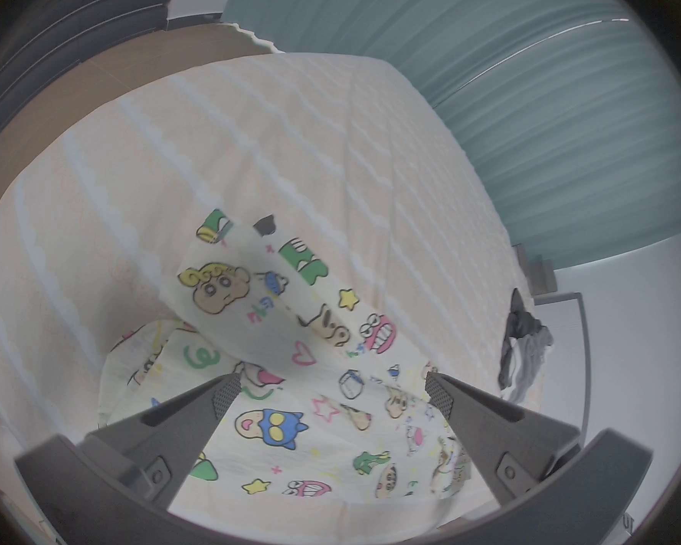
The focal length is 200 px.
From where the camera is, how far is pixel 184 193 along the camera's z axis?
0.456ft

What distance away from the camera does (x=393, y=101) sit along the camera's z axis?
478 mm

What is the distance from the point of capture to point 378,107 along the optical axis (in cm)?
39.8

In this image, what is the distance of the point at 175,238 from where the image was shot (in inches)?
5.07

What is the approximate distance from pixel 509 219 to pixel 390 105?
53.46 inches

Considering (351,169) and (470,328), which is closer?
(351,169)

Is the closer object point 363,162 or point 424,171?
point 363,162

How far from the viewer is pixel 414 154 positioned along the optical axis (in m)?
0.423

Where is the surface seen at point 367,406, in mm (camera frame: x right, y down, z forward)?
(24, 114, 149)

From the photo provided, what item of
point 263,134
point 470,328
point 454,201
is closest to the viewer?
point 263,134

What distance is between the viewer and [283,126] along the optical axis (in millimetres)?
220

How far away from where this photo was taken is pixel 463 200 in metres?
0.564

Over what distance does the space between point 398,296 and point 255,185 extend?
218 millimetres

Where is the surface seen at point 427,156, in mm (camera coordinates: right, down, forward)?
(239, -319, 475)

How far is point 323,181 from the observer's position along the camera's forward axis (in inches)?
9.16

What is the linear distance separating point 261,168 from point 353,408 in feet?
0.811

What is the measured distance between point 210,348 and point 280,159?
20.5 centimetres

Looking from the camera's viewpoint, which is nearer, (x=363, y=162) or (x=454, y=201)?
(x=363, y=162)

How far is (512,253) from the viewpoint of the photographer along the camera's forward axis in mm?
986

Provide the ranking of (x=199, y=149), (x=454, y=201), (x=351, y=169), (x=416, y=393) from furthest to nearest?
(x=454, y=201) → (x=351, y=169) → (x=416, y=393) → (x=199, y=149)

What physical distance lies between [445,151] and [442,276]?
564 millimetres

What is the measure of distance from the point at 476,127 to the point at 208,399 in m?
1.497

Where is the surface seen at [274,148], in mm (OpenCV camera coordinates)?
(-76, -146, 204)
